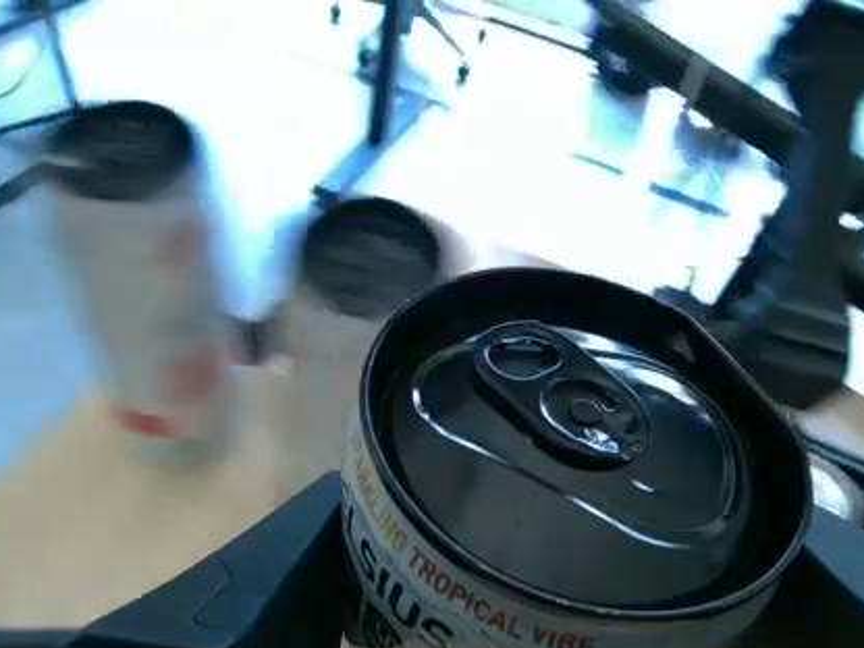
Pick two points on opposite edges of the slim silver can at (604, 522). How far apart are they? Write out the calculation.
Actual size ≈ 5.1 cm
Edge pixels: (343, 500), (803, 539)
Apparent size = √((803 - 343)² + (539 - 500)²) = 462 px
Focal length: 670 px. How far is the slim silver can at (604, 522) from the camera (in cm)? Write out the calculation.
Depth = focal length × actual size / apparent size = 670 × 5.1 / 462 = 7.4 cm
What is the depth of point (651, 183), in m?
2.448
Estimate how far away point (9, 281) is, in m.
1.554
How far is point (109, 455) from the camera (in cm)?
31.0
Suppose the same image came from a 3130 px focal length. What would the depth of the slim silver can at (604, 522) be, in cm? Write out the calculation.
Depth = focal length × actual size / apparent size = 3130 × 5.1 / 462 = 34.6 cm
